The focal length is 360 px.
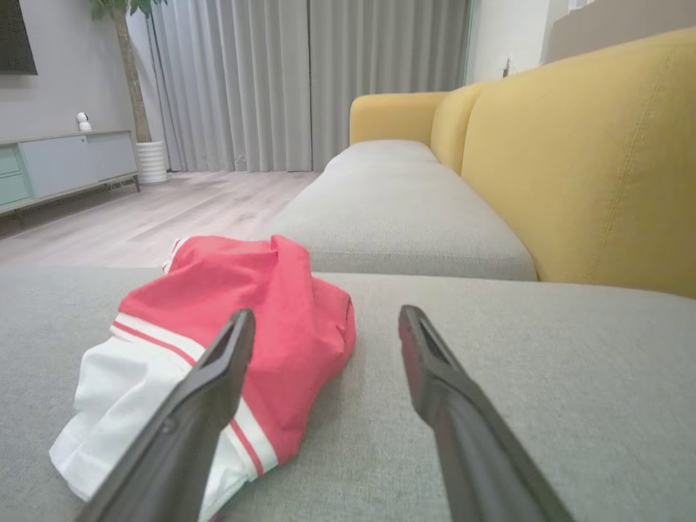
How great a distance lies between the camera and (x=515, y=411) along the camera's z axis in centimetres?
24.3

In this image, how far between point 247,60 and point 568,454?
4052 mm

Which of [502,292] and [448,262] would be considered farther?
[448,262]

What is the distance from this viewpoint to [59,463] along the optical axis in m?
0.191

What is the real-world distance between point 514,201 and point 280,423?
0.822 metres

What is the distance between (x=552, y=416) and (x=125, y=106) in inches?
156.72

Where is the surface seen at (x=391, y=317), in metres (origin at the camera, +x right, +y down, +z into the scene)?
(0.042, 0.056, 0.355)

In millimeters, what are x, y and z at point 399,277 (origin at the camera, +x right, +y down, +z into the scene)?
(65, 21, 463)

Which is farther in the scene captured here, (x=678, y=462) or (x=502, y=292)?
(x=502, y=292)

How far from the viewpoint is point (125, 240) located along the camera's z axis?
1771 mm

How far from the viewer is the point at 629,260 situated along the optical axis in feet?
1.816

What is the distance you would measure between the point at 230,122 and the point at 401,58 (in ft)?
5.854

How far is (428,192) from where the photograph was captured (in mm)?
987

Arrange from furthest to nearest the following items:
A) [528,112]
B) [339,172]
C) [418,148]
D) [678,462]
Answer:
[418,148] > [339,172] > [528,112] > [678,462]

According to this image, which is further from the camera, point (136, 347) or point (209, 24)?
point (209, 24)

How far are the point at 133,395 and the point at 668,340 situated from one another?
0.444 meters

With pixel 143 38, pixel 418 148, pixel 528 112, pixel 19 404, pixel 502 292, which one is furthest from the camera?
pixel 143 38

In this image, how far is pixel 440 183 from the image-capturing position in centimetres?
111.8

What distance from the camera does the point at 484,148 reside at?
122.3cm

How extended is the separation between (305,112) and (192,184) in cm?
133.2

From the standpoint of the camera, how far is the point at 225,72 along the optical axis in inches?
140.74

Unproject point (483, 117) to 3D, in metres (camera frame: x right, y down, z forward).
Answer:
(0.458, -0.483, 1.283)

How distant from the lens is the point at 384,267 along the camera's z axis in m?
0.667
